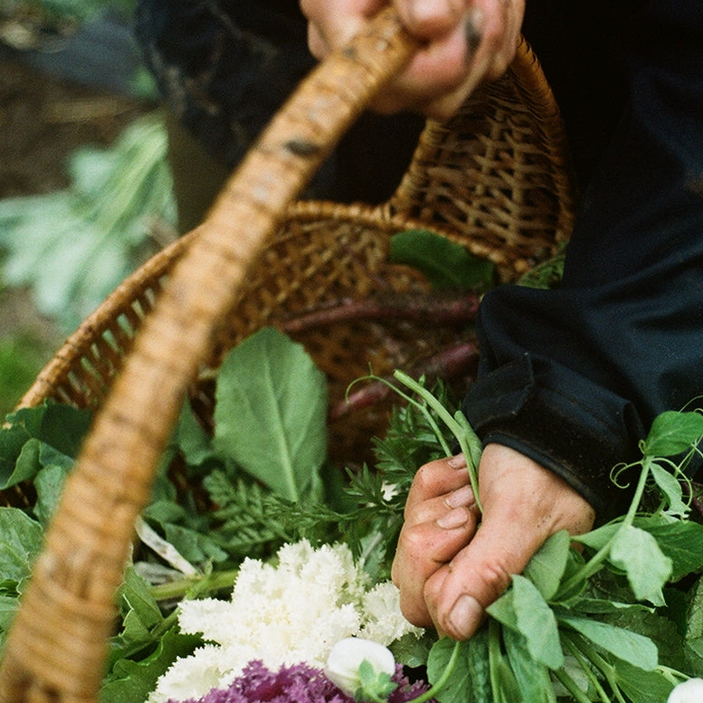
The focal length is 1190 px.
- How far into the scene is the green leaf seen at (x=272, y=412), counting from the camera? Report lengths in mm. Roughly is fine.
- Approx. 680mm.
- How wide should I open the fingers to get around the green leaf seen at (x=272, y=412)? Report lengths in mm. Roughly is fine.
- Approx. 65mm.
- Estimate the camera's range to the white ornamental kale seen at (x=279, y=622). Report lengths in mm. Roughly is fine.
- Approx. 552mm.
